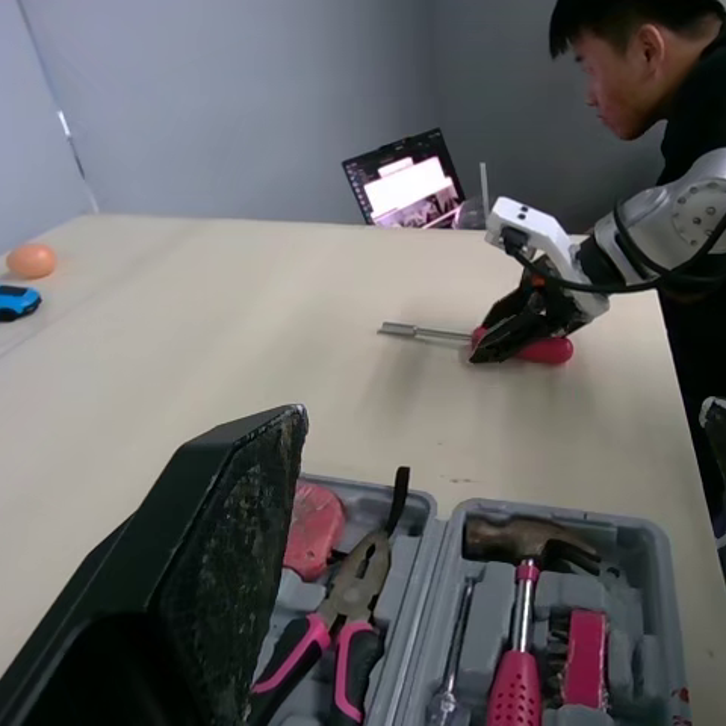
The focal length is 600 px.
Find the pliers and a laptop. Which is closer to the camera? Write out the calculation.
Pliers: at (307, 636), depth ≈ 26.8 cm
Laptop: at (406, 182), depth ≈ 109.6 cm
Compare the depths: 26.8 < 109.6
Closer to the camera: pliers
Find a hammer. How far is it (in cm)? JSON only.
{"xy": [522, 540], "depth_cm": 31.5}
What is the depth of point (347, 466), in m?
0.39
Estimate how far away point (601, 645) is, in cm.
26.6
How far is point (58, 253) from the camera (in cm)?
74.5
